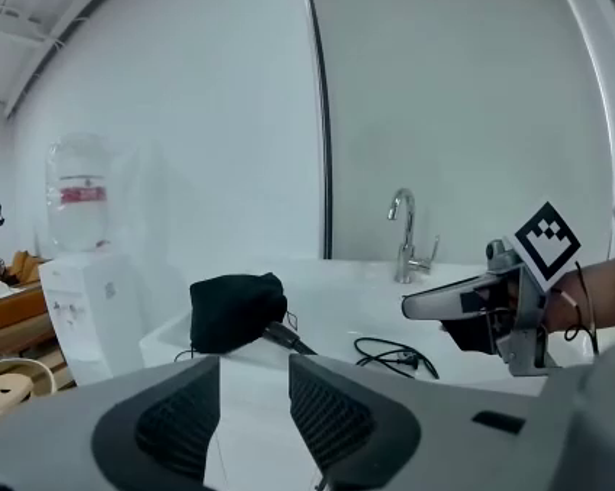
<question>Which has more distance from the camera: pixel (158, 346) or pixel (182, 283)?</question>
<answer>pixel (182, 283)</answer>
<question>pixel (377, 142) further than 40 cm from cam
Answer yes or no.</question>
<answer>yes</answer>
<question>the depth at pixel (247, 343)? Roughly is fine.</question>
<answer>35 cm</answer>
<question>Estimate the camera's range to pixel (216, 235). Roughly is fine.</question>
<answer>78 cm</answer>
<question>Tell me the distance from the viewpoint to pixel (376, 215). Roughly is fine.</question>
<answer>81 cm</answer>
